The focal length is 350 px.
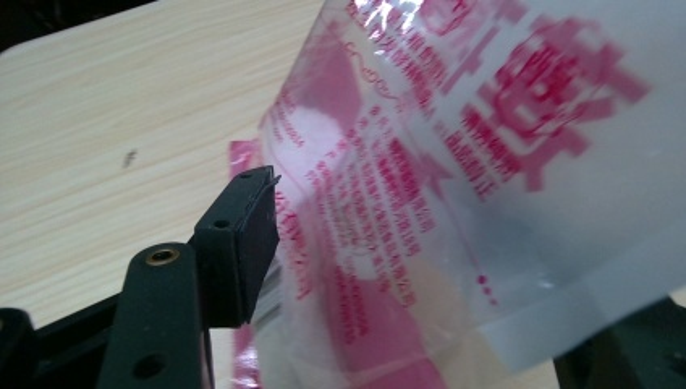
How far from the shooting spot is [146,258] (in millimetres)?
74

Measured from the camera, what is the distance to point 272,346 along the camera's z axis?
148 mm

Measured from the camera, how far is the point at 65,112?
0.26 meters

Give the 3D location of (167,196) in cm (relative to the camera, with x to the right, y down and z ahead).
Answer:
(-10.2, 0.1, 20.4)

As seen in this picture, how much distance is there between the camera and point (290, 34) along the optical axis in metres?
0.29

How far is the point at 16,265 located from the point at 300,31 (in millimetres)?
245

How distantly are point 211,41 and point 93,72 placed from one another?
100 mm

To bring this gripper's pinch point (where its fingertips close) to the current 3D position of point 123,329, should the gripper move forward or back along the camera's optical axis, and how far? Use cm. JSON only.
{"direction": "back", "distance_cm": 5.4}

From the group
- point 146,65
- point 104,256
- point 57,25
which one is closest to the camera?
point 104,256

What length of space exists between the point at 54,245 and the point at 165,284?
17.9cm

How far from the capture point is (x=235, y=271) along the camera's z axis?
0.08 metres

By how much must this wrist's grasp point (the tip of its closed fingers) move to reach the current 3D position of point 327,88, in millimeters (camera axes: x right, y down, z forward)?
(-16, -42, 20)

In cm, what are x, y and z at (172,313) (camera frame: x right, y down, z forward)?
(-3.0, 2.1, 6.1)

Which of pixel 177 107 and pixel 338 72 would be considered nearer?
pixel 338 72

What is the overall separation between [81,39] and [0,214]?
0.646 feet

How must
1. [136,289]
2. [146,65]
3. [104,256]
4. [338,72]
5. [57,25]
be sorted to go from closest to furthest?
1. [136,289]
2. [338,72]
3. [104,256]
4. [146,65]
5. [57,25]

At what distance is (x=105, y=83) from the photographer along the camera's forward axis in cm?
27.9

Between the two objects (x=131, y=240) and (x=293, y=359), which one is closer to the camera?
(x=293, y=359)

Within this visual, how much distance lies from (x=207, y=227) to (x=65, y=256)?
6.49 inches

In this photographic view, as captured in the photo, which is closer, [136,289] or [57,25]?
[136,289]

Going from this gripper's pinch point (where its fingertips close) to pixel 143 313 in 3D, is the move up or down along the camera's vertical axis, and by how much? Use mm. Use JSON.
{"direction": "down", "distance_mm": 19}

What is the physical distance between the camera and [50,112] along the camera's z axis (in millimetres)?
264

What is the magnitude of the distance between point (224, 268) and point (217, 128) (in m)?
0.17

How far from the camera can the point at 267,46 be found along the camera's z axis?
0.928ft

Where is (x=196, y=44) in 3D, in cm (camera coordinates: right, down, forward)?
(-12.4, -12.8, 29.7)

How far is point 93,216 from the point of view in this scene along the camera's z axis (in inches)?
7.94

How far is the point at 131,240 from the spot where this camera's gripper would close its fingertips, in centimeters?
14.8
